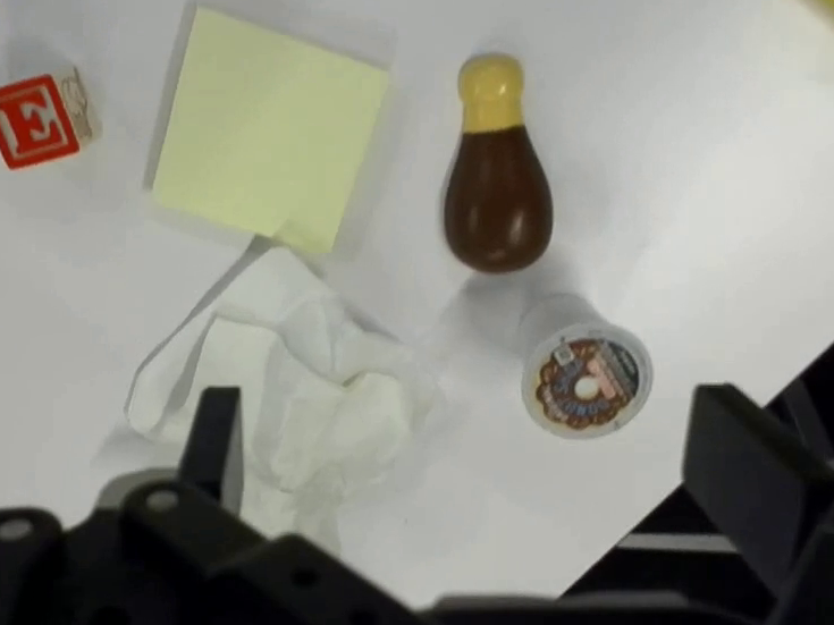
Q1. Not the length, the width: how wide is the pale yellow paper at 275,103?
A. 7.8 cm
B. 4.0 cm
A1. A

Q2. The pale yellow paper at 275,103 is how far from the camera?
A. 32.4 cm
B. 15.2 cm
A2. A

